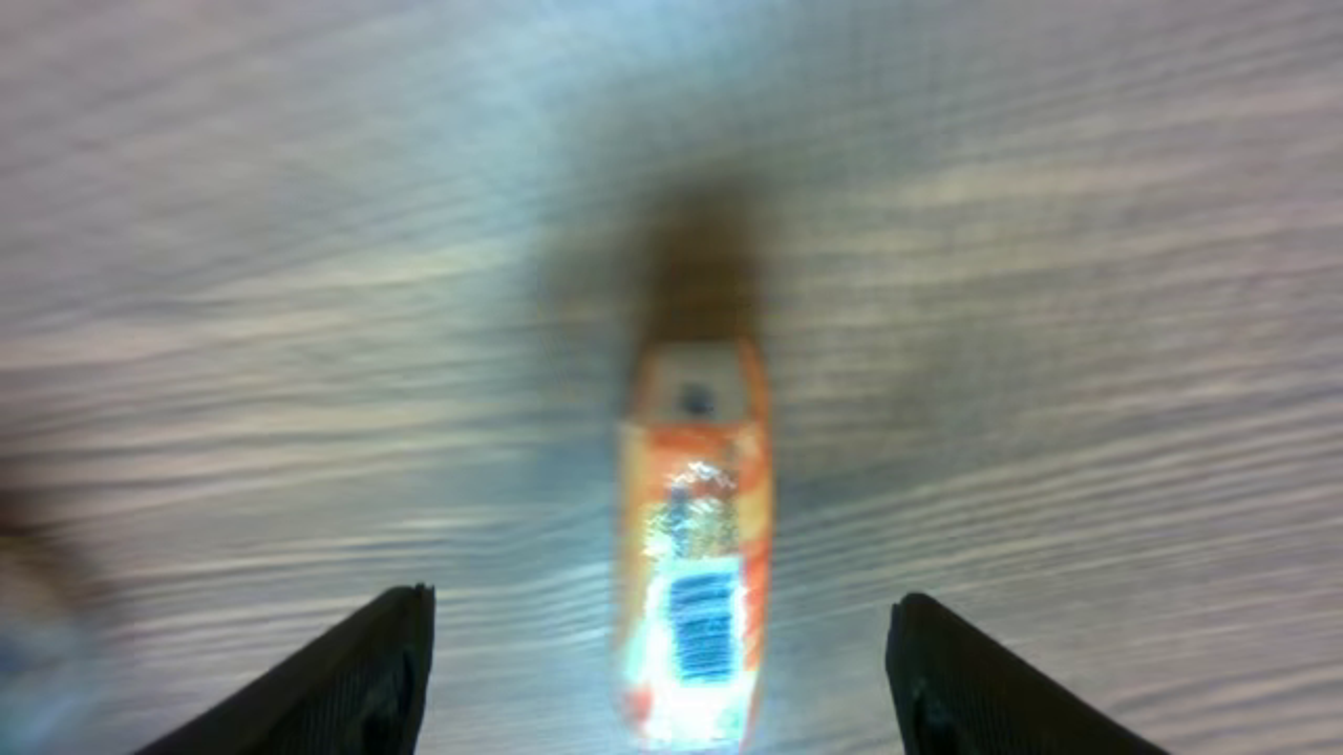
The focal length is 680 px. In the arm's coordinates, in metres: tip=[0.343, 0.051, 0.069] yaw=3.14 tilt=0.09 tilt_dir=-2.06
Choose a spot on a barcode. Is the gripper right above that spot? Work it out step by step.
Barcode: at (701, 594)
Spot straight below the gripper: (659, 525)
Error right in the image ≈ 0.008 m
Error up in the image ≈ -0.015 m
Image right, in the arm's axes = (cos(yaw), sin(yaw)) = (cos(3.14), sin(3.14)) = (-1.000, 0.002)
Image up, in the arm's axes = (-sin(yaw), cos(yaw)) = (-0.002, -1.000)
Move = error right · image right + error up · image up = 0.008 · (-1.000, 0.002) + (-0.015) · (-0.002, -1.000) = (-0.008, 0.015) m
Goal = tip + move = (0.343, 0.051) + (-0.008, 0.015) = (0.335, 0.066) m
Distance to move = √((-0.008)² + 0.015²) = 0.017 m
Lined up (within 0.02 m)? 0.017 < 0.02, so yes
